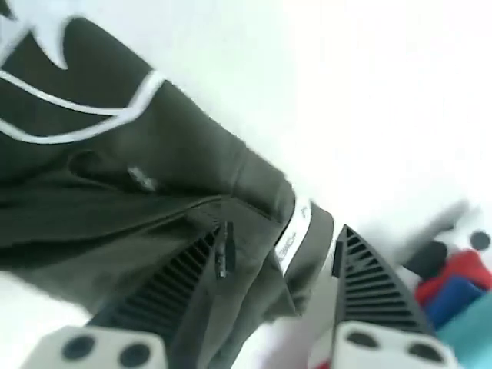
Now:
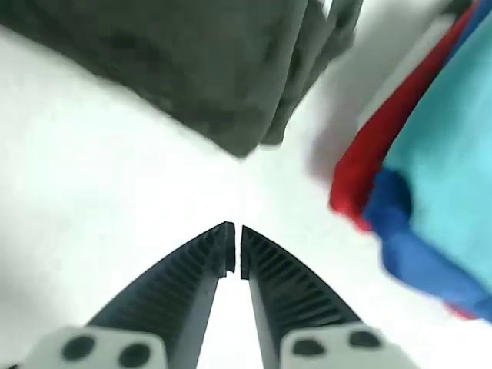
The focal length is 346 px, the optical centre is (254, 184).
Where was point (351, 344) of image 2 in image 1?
on the gripper
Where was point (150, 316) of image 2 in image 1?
on the gripper
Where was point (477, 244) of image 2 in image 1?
out of view
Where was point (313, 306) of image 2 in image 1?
on the gripper
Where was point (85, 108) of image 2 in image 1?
[33, 319]
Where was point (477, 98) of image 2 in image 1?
out of view
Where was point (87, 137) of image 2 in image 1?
[32, 345]
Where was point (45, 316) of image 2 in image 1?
out of view
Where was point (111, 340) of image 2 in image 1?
on the gripper
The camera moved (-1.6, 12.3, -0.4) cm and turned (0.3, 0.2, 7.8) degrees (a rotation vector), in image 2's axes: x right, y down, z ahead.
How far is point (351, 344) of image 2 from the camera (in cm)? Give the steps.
In image 1: it moves with the camera, so can't triangulate
Depth by eye ≈ 7.3 cm
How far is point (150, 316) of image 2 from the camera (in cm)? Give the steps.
In image 1: it moves with the camera, so can't triangulate
Depth by eye ≈ 8.5 cm
